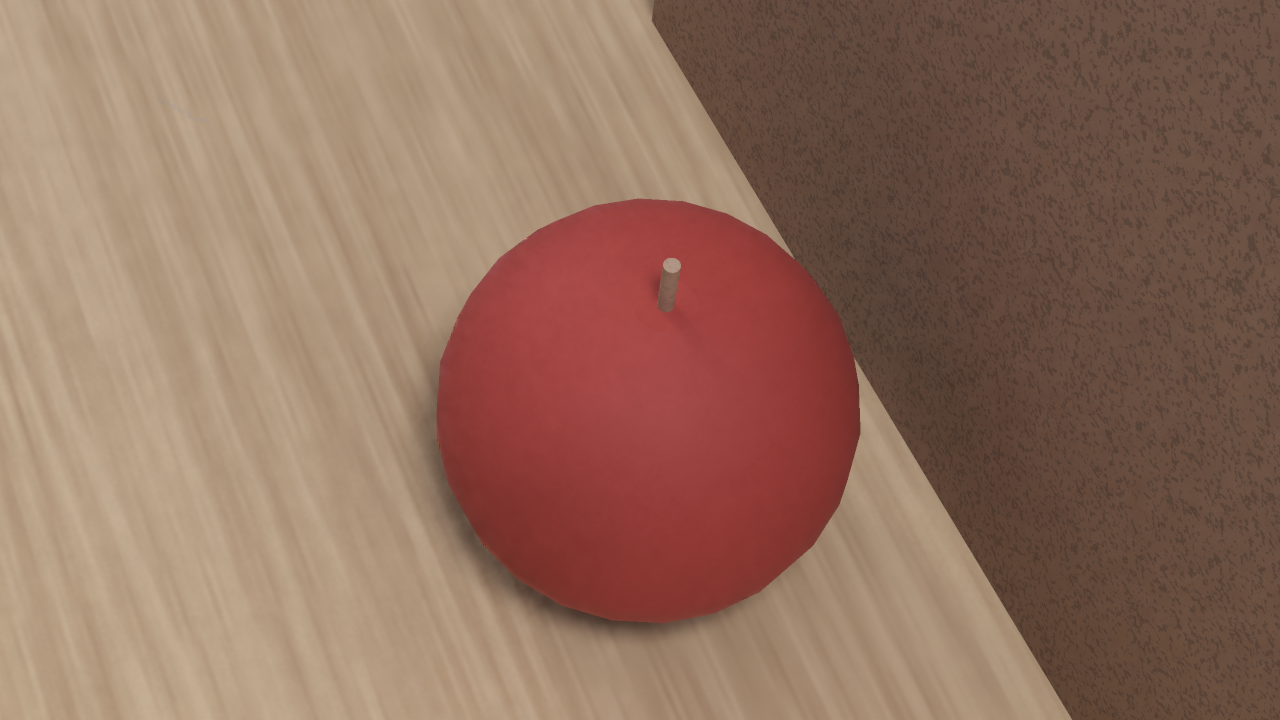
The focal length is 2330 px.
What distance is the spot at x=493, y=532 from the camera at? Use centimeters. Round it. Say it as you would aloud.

thirty-four centimetres

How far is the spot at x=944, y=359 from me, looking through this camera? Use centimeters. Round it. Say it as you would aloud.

thirty-seven centimetres

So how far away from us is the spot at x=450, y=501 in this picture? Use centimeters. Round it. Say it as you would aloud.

thirty-eight centimetres

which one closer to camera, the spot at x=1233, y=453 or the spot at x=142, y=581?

the spot at x=1233, y=453

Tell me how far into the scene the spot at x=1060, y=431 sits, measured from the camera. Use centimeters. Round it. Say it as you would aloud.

thirty-four centimetres

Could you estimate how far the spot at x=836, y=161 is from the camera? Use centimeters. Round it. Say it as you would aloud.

thirty-eight centimetres

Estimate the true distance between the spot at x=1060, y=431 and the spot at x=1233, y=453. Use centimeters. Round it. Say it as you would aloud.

four centimetres

